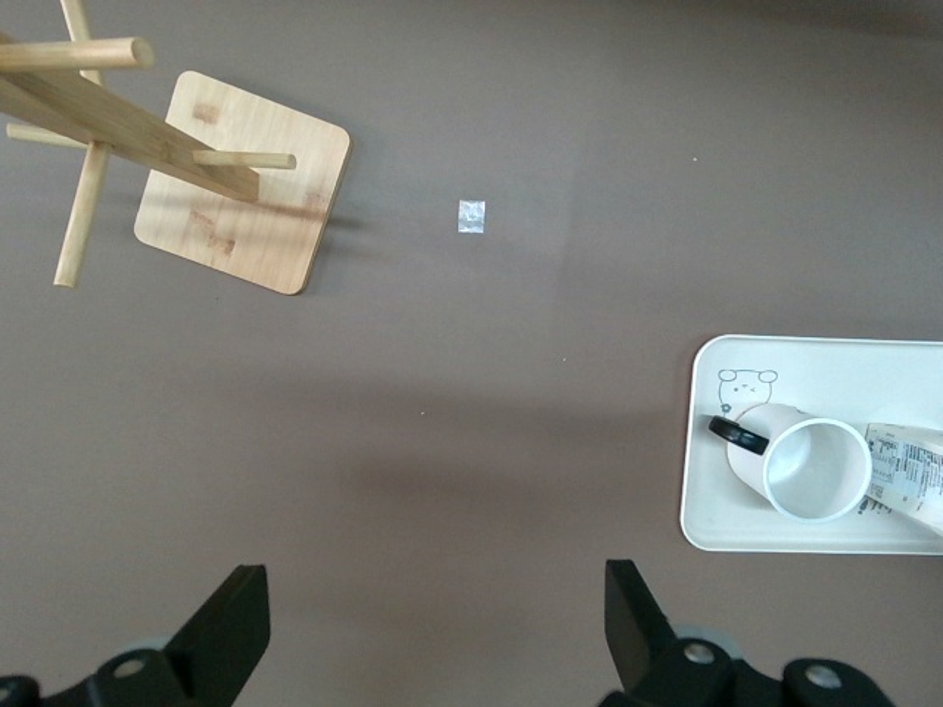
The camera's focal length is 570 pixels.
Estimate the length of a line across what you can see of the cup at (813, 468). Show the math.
Physical span ≈ 12.2 cm
Opposite edges: (728, 443), (868, 485)
Apparent span = √((868 − 728)² + (485 − 443)²) = 146 px
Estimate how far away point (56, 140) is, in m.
0.36
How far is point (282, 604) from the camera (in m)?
0.57
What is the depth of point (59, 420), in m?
0.55
